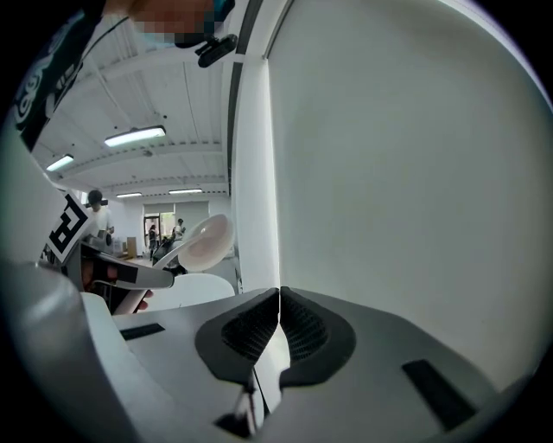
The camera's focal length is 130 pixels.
What's the camera's distance to pixel column 187, row 177? Reply in plain English. The depth is 4382 mm.
what depth is pixel column 263, row 150 at
Reply in plain English. Its depth is about 668 mm.
Give the depth of pixel column 172, row 138 relative to the camera. Reply in plain English. 2106 mm.
Depth estimate for pixel column 224, row 243, please. Reply in plain English. Pixel column 224, row 243 sits about 232 mm away.
what is distance of pixel column 270, row 163 to the camera
Reply in plain English. Maybe 667 mm.
Which is farther away in this picture, pixel column 287, row 272 or pixel column 194, row 134? Reply in plain English. It's pixel column 194, row 134.
If you measured straight from pixel column 263, row 150 to pixel column 194, row 134 with a ruler, what would you get? Reply in plain English. Somewhere around 2695 mm.
